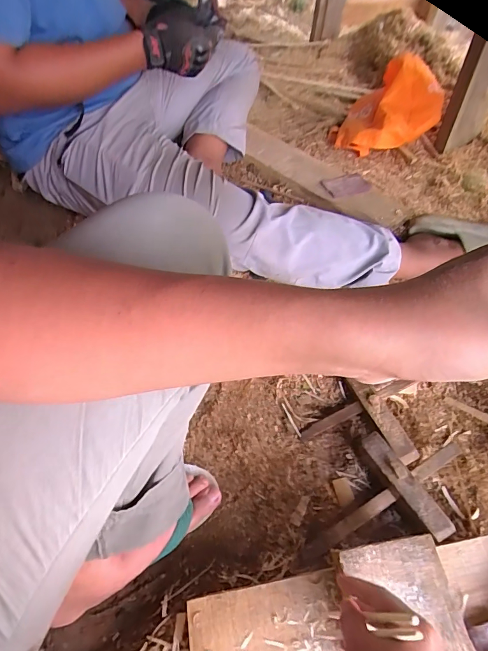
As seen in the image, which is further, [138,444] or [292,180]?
[292,180]

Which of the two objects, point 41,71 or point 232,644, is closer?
point 232,644

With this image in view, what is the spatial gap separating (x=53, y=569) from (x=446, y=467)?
1.734ft

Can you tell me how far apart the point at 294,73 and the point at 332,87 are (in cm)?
19.2

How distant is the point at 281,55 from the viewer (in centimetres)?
136.7

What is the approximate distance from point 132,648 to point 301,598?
21.2 cm

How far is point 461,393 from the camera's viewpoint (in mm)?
653

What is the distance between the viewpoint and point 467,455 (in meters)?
0.589

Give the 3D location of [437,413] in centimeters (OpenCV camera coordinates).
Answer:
(31.3, 14.2, 63.5)

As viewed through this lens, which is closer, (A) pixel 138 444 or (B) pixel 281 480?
(A) pixel 138 444

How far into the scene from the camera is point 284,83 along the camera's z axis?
1.349m

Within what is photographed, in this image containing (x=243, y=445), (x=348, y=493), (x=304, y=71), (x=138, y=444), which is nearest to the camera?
(x=138, y=444)

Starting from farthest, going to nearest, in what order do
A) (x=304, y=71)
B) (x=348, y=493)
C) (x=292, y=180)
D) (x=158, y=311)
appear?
(x=304, y=71) > (x=292, y=180) > (x=348, y=493) > (x=158, y=311)

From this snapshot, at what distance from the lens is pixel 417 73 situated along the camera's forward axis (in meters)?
1.016

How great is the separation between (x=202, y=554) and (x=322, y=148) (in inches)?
41.23

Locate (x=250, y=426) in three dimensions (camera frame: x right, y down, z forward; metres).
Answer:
(0.010, 0.165, 0.642)

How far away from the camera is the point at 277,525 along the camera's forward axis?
1.820 ft

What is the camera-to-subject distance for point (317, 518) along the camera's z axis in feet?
1.820

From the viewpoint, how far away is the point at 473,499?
0.559m

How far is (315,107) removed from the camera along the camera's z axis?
1.273 meters

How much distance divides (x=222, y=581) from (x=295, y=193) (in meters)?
0.789

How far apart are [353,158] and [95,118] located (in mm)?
691

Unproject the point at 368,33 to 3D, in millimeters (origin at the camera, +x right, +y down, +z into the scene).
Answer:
(405, -949, 1277)
